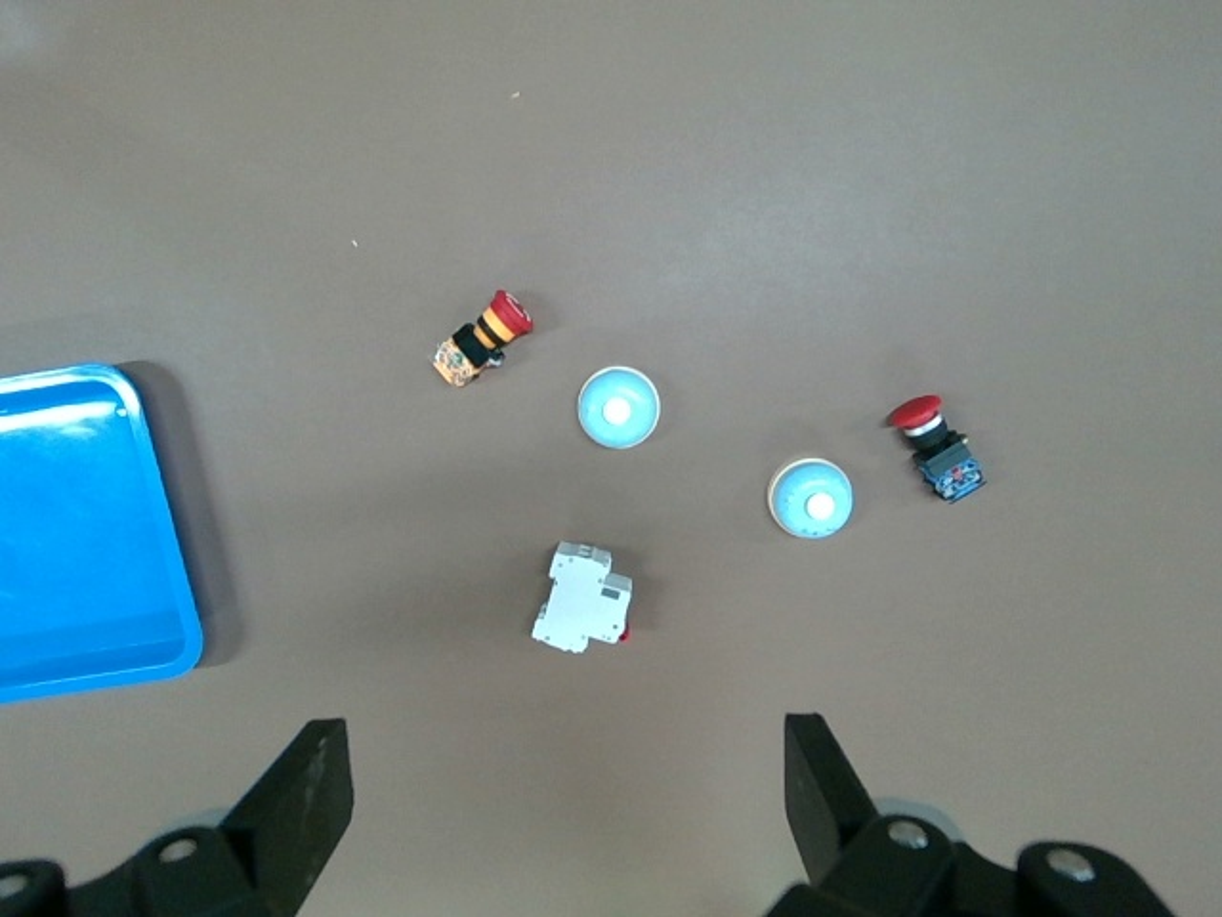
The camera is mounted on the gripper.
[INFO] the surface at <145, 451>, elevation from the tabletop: 3 centimeters.
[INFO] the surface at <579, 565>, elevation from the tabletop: 3 centimeters.
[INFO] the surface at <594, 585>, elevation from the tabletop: 3 centimeters.
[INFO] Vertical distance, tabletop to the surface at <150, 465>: 3 centimeters.
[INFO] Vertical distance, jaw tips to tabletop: 43 centimeters.
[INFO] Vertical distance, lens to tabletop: 58 centimeters.
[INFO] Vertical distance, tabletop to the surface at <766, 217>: 0 centimeters.
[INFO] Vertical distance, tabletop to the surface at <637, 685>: 0 centimeters.
